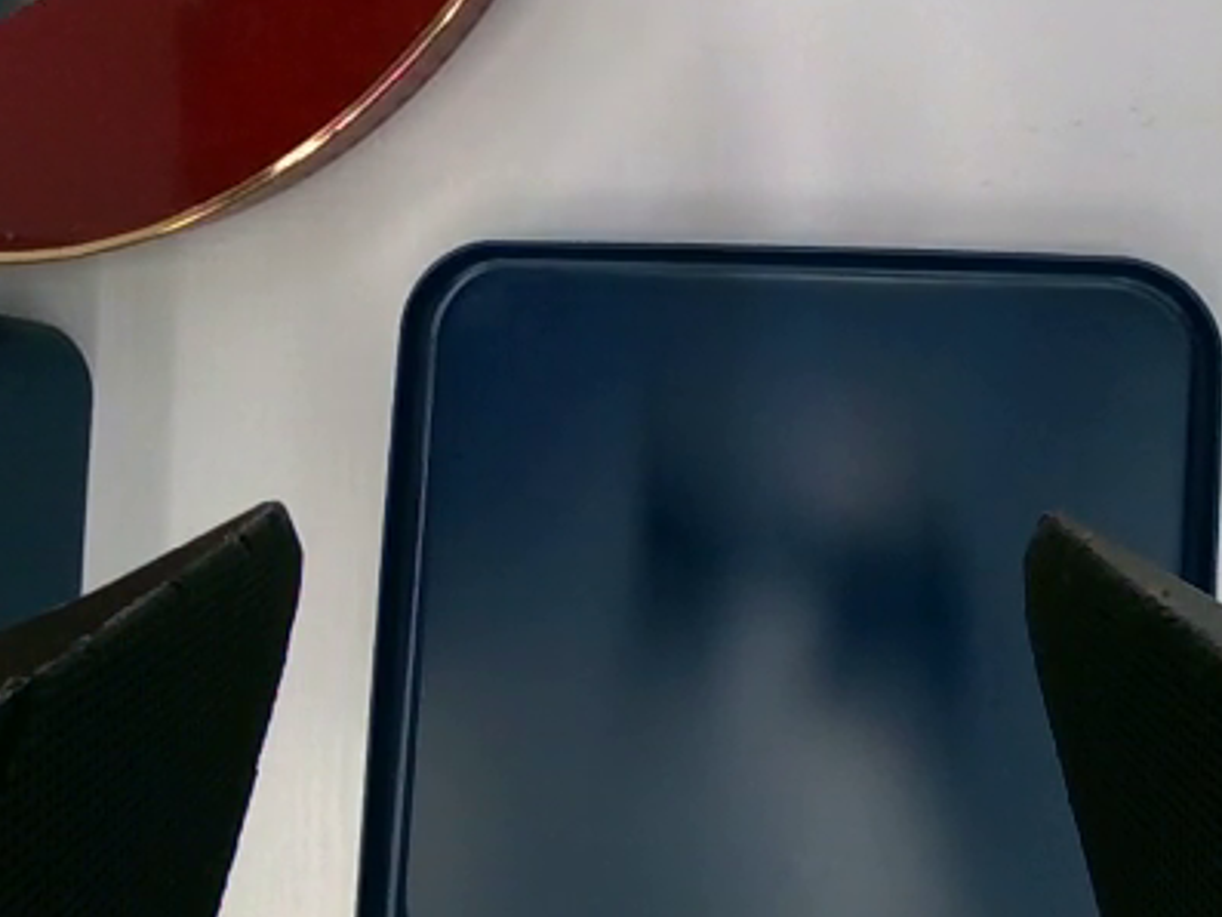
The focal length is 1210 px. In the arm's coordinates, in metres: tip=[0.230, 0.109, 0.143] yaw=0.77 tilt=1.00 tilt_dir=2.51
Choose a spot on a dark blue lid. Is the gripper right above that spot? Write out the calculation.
Dark blue lid: at (718, 816)
Going straight down, the gripper lands at: (811, 538)
Offset right in the image ≈ -0.021 m
Offset up in the image ≈ -0.063 m
Image right, in the arm's axes = (cos(yaw), sin(yaw)) = (cos(0.77), sin(0.77)) = (0.718, 0.696)
Image up, in the arm's axes = (-sin(yaw), cos(yaw)) = (-0.696, 0.718)
Move = offset right × image right + offset up × image up = -0.021 × (0.718, 0.696) + (-0.063) × (-0.696, 0.718) = (0.029, -0.060) m
New position = tip + move = (0.230, 0.109) + (0.029, -0.060) = (0.259, 0.049) m
Distance to move = √(0.029² + (-0.060)²) = 0.067 m
Lined up (within 0.02 m)? 0.067 ≥ 0.02, so no
